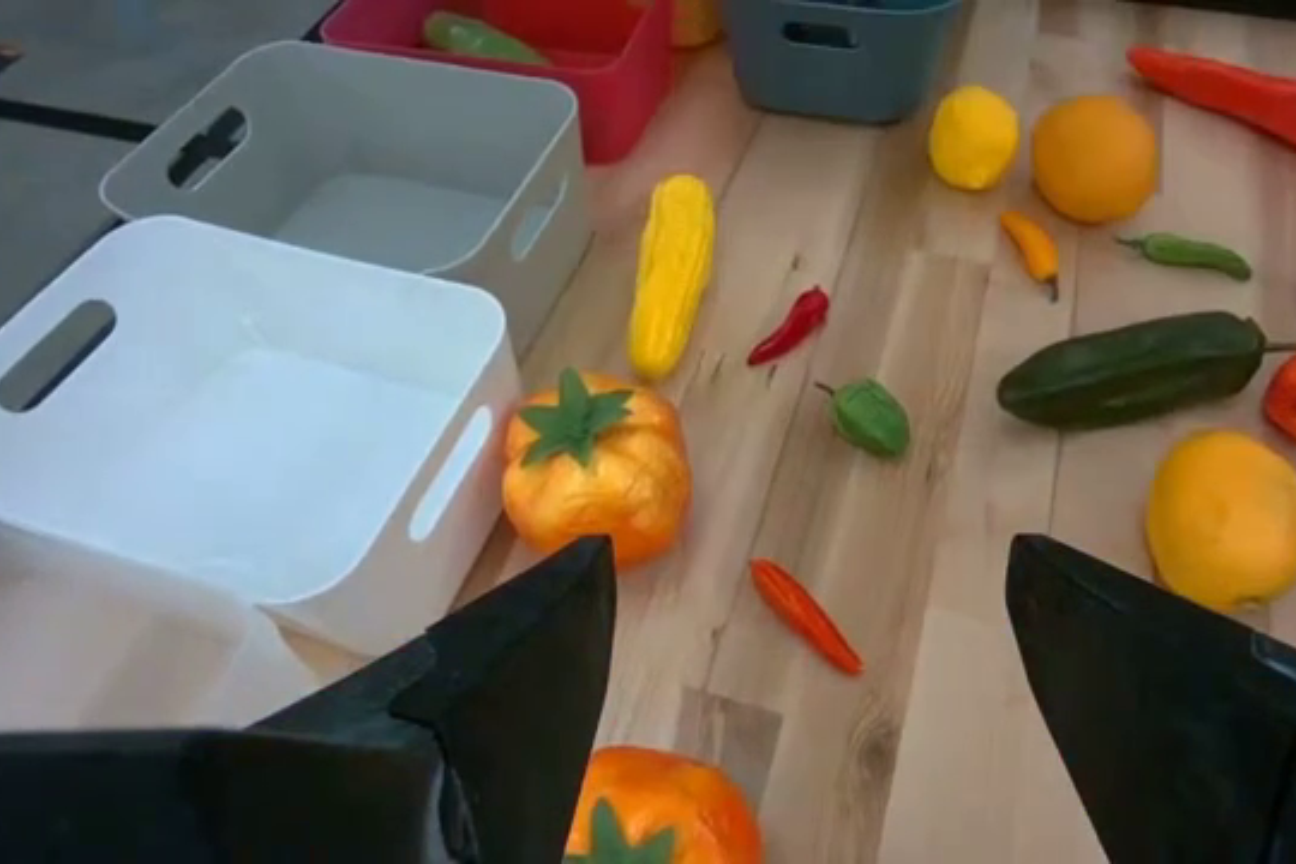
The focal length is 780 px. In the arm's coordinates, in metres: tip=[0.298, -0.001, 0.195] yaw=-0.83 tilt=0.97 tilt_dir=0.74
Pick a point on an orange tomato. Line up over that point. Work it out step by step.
Orange tomato: pixel (618, 495)
Where the gripper would land: (769, 830)
Error right in the picture ≈ -0.055 m
Error up in the picture ≈ 0.102 m
Picture right, in the arm's axes = (cos(yaw), sin(yaw)) = (cos(-0.83), sin(-0.83)) = (0.675, -0.738)
Picture up, in the arm's axes = (-sin(yaw), cos(yaw)) = (0.738, 0.675)
Move = error right · picture right + error up · picture up = -0.055 · (0.675, -0.738) + 0.102 · (0.738, 0.675) = (0.038, 0.109) m
Goal = tip + move = (0.298, -0.001) + (0.038, 0.109) = (0.336, 0.108) m
Length of the move = √(0.038² + 0.109²) = 0.115 m
Lined up already (within 0.02 m)? 0.115 ≥ 0.02, so no
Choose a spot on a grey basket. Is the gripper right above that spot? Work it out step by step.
Grey basket: pixel (387, 159)
Where the gripper would land: (769, 830)
Error right in the picture ≈ -0.218 m
Error up in the picture ≈ 0.353 m
Picture right, in the arm's axes = (cos(yaw), sin(yaw)) = (cos(-0.83), sin(-0.83)) = (0.675, -0.738)
Picture up, in the arm's axes = (-sin(yaw), cos(yaw)) = (0.738, 0.675)
Move = error right · picture right + error up · picture up = -0.218 · (0.675, -0.738) + 0.353 · (0.738, 0.675) = (0.113, 0.399) m
Goal = tip + move = (0.298, -0.001) + (0.113, 0.399) = (0.411, 0.398) m
Length of the move = √(0.113² + 0.399²) = 0.415 m
Lined up (within 0.02 m)? 0.415 ≥ 0.02, so no
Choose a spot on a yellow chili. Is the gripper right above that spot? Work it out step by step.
Yellow chili: pixel (1038, 250)
Where the gripper would land: (769, 830)
Error right in the picture ≈ 0.147 m
Error up in the picture ≈ 0.272 m
Picture right, in the arm's axes = (cos(yaw), sin(yaw)) = (cos(-0.83), sin(-0.83)) = (0.675, -0.738)
Picture up, in the arm's axes = (-sin(yaw), cos(yaw)) = (0.738, 0.675)
Move = error right · picture right + error up · picture up = 0.147 · (0.675, -0.738) + 0.272 · (0.738, 0.675) = (0.300, 0.075) m
Goal = tip + move = (0.298, -0.001) + (0.300, 0.075) = (0.598, 0.074) m
Length of the move = √(0.300² + 0.075²) = 0.309 m
Lined up (within 0.02 m)? 0.309 ≥ 0.02, so no
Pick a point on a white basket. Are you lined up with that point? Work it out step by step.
White basket: pixel (260, 452)
Where the gripper would land: (769, 830)
Error right in the picture ≈ -0.236 m
Error up in the picture ≈ 0.159 m
Picture right, in the arm's axes = (cos(yaw), sin(yaw)) = (cos(-0.83), sin(-0.83)) = (0.675, -0.738)
Picture up, in the arm's axes = (-sin(yaw), cos(yaw)) = (0.738, 0.675)
Move = error right · picture right + error up · picture up = -0.236 · (0.675, -0.738) + 0.159 · (0.738, 0.675) = (-0.042, 0.281) m
Goal = tip + move = (0.298, -0.001) + (-0.042, 0.281) = (0.256, 0.280) m
Length of the move = √((-0.042)² + 0.281²) = 0.284 m
Lined up (within 0.02 m)? 0.284 ≥ 0.02, so no
